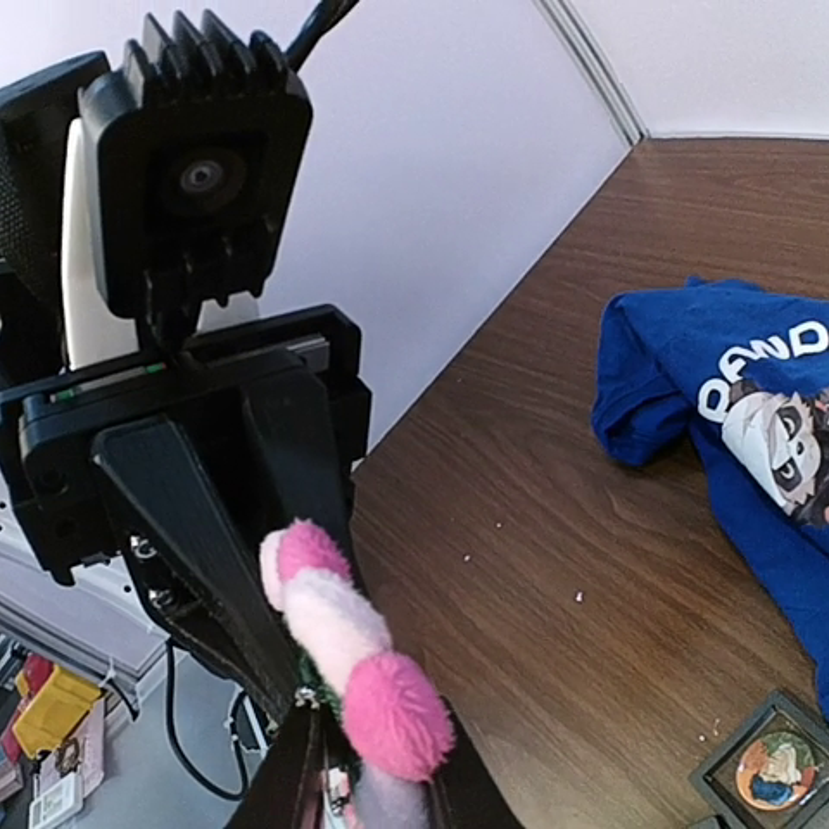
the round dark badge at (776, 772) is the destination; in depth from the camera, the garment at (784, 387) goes closer
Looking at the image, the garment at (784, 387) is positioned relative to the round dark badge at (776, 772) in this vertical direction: up.
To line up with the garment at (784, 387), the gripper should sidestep right.
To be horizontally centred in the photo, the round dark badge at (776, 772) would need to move left.
